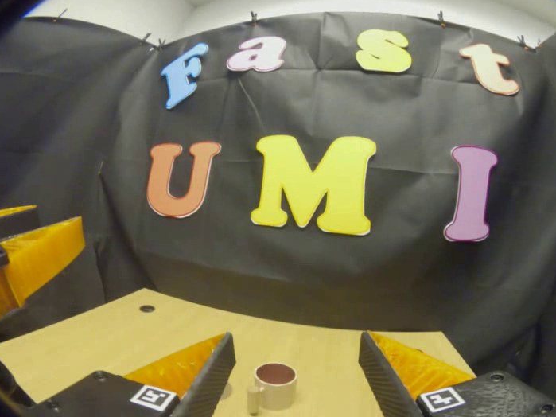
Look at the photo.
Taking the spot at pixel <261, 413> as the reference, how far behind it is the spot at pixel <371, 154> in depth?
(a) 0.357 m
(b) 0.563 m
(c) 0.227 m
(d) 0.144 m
a
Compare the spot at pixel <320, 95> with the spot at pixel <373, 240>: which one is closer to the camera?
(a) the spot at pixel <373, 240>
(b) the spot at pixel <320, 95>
a
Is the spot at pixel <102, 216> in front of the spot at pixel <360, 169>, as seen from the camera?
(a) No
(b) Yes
a
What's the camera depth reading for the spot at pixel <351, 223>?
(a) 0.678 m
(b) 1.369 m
a
